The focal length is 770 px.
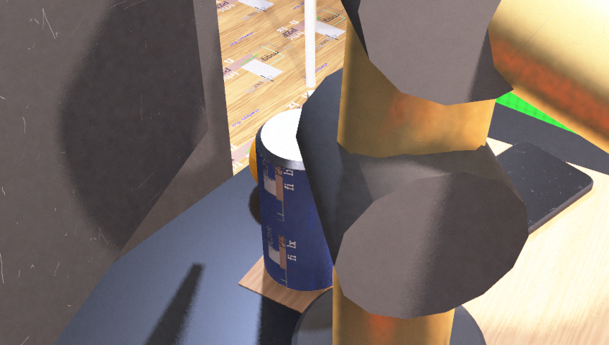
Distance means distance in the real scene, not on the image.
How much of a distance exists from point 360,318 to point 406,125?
0.443 feet

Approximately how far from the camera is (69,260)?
16.47 inches

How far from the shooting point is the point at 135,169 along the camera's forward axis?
0.471 meters

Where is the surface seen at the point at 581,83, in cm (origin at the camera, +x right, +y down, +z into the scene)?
(10.0, -3.2, 27.9)

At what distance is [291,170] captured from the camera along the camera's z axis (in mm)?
485

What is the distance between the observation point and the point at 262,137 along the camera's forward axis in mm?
504

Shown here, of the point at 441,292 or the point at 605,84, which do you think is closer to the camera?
the point at 605,84

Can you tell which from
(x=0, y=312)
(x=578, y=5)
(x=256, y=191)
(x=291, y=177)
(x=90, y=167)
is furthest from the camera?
(x=256, y=191)

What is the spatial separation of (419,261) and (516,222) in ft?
0.160

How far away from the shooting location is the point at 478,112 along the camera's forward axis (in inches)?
13.26

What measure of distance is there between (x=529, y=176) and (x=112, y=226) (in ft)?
1.173

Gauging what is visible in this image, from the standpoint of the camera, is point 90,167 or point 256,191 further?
point 256,191

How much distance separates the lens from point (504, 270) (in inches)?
14.83

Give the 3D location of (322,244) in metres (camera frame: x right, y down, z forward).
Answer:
(0.012, 0.050, 0.528)

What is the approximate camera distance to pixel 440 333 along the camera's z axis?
435mm

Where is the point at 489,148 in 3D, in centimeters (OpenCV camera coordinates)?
(9.1, -1.2, 37.8)

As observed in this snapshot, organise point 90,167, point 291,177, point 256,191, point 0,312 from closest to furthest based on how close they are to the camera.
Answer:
point 0,312 → point 90,167 → point 291,177 → point 256,191

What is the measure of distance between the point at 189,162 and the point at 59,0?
2.273 feet

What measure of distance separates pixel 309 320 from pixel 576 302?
7.80 inches

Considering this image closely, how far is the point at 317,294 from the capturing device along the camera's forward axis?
559 millimetres

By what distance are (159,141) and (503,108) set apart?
375 millimetres

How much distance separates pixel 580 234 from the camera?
1.975 ft

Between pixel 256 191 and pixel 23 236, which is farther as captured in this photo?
pixel 256 191
